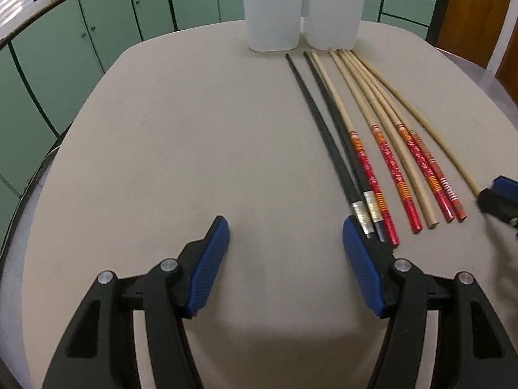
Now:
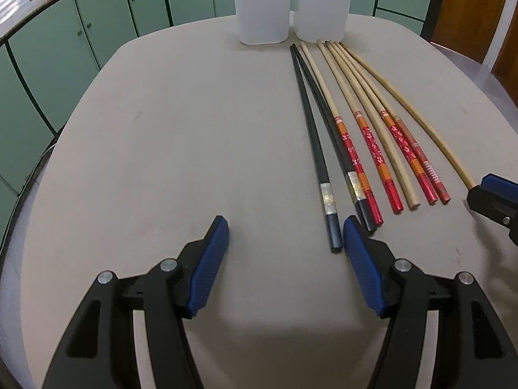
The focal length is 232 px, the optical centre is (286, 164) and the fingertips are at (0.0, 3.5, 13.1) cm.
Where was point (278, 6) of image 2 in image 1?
[290, 12]
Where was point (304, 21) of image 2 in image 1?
[315, 28]
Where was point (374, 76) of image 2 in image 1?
[388, 88]
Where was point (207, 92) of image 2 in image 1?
[216, 101]
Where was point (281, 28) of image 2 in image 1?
[292, 34]
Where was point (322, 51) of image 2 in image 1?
[334, 60]
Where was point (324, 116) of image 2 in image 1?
[338, 129]
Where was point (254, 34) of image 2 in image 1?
[264, 40]
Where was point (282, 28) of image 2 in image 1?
[293, 34]
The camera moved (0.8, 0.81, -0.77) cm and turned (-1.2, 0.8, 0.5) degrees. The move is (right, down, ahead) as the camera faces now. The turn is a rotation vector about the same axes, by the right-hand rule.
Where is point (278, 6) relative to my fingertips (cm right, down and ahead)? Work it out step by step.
Match in image 1: (290, 12)
Lens distortion: too large to triangulate
Estimated depth ≈ 22.7 cm
Right of the camera ≈ -0.9 cm
Down from the camera ≈ -18.6 cm
From the fingertips = (right, down, depth) - fingertips = (-0.9, -18.6, 22.7) - (0.0, 3.5, 13.1) = (-0.9, -22.1, 9.6) cm
Is that point where the fingertips would close? no
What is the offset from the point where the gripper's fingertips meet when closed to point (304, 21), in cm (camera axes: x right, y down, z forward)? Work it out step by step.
Match in image 1: (315, 28)
Lens distortion: too large to triangulate
Estimated depth ≈ 25.2 cm
Right of the camera ≈ 2.3 cm
Down from the camera ≈ -18.0 cm
From the fingertips = (right, down, depth) - fingertips = (2.3, -18.0, 25.2) - (0.0, 3.5, 13.1) = (2.3, -21.5, 12.1) cm
Is that point where the fingertips would close? no
